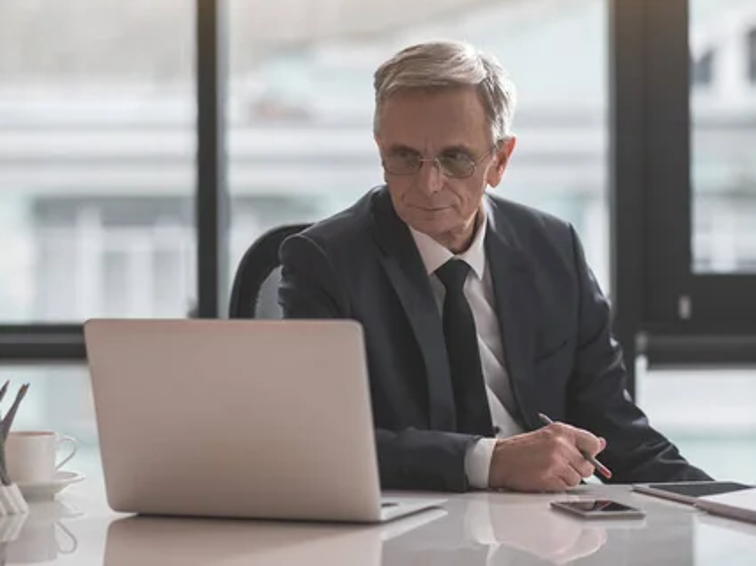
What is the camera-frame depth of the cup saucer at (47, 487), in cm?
201.4
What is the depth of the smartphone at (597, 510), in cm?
184.7
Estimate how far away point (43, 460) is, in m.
2.021
